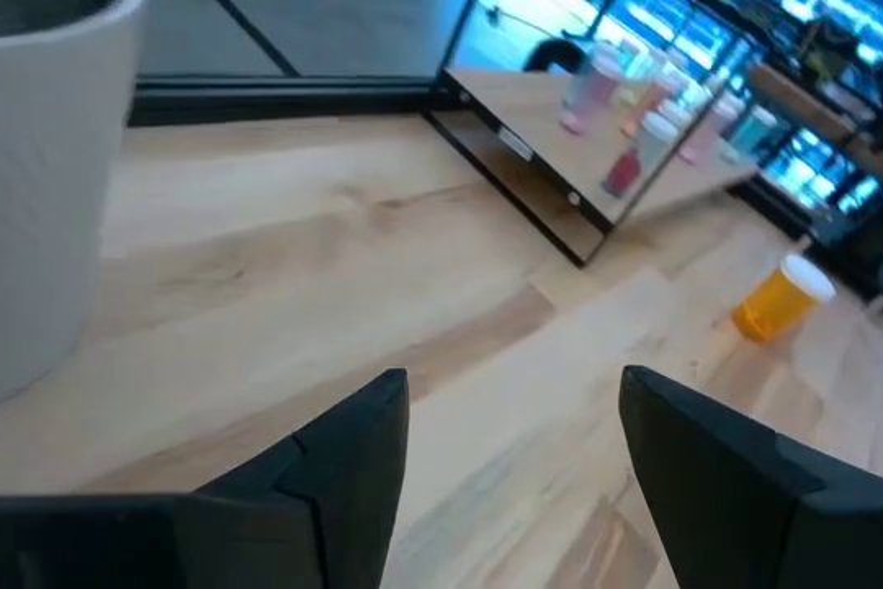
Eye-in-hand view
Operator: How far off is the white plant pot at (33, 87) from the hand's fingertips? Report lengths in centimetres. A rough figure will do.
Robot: about 12 centimetres
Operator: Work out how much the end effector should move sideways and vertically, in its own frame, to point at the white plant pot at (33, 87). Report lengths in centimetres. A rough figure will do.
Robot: left by 10 centimetres, then up by 6 centimetres
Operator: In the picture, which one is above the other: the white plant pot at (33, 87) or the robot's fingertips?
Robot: the white plant pot at (33, 87)
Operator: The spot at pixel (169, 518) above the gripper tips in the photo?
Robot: no
